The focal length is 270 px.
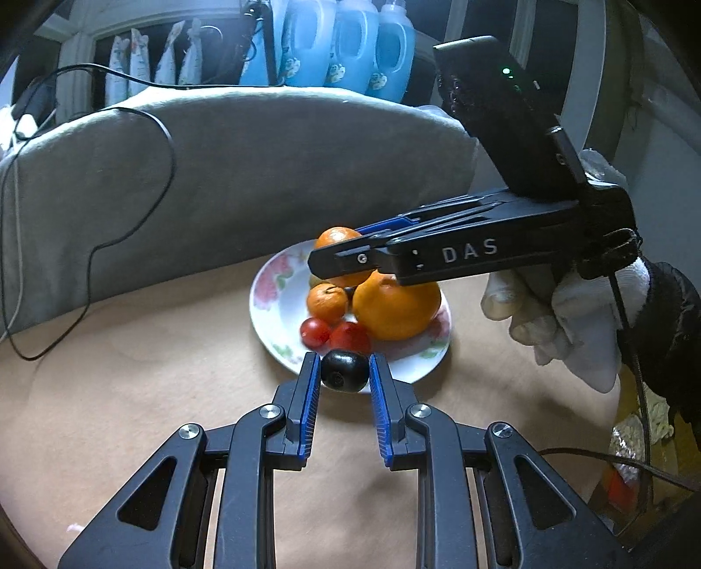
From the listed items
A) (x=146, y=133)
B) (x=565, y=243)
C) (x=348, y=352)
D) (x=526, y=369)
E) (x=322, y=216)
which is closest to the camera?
(x=565, y=243)

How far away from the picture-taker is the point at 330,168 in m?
0.274

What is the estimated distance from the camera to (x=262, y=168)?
0.235 metres

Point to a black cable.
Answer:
[146, 217]

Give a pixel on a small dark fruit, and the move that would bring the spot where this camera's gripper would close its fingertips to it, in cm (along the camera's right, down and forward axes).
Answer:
[344,371], offset (0.0, 0.2, -1.2)

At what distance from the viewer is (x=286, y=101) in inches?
7.87

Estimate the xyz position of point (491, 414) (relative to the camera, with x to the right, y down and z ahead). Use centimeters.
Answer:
(12.7, 10.7, 19.2)

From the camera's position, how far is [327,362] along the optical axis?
122 mm

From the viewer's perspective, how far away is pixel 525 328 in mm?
133

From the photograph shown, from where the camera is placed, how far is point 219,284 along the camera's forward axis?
0.261m

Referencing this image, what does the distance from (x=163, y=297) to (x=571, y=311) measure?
333 millimetres

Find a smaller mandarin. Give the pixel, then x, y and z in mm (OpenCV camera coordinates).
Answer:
[327, 303], at (-15, 11, 226)

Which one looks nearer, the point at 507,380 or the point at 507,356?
the point at 507,380

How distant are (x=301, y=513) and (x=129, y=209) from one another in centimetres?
27.8

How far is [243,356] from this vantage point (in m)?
0.206

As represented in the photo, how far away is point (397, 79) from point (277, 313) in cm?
56.0

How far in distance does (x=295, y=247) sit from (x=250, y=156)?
10.5cm

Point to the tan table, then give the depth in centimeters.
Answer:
(154, 394), 15.9 centimeters

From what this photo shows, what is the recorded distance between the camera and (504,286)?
13.1 cm

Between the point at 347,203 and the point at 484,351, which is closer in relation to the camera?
the point at 484,351

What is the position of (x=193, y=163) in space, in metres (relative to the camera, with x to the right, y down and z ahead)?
(-0.135, -0.113, 0.193)
